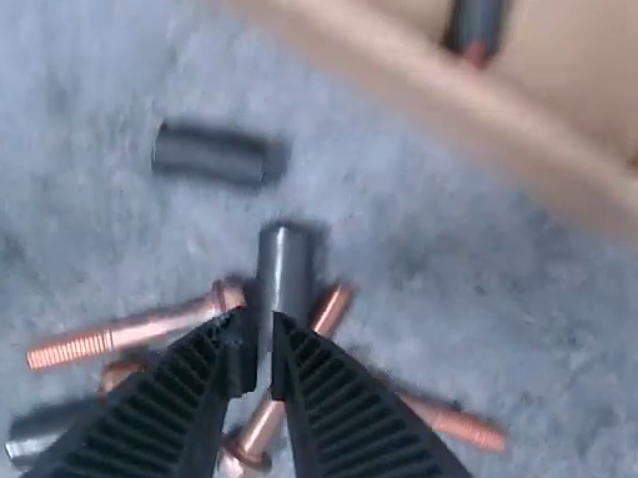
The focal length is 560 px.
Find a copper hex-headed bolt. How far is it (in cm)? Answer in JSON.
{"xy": [157, 325], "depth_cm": 18.1}
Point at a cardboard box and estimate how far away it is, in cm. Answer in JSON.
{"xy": [577, 110], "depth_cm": 19.6}
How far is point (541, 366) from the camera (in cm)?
20.7
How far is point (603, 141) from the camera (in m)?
0.198
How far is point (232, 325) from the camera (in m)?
0.117
